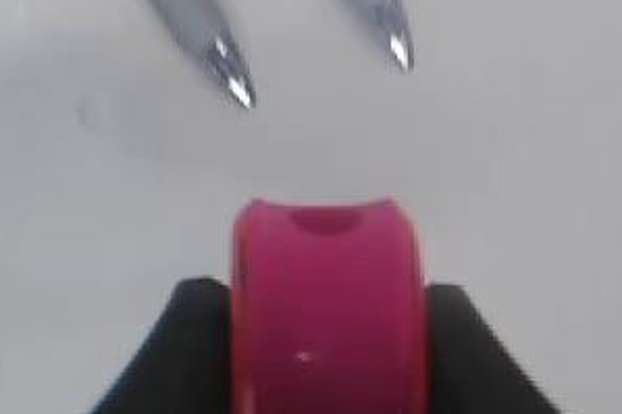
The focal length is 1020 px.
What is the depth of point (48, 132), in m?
0.210
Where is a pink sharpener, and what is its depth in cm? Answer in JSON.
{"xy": [327, 279], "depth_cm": 10.3}
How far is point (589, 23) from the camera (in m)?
0.227
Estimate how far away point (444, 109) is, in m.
0.226
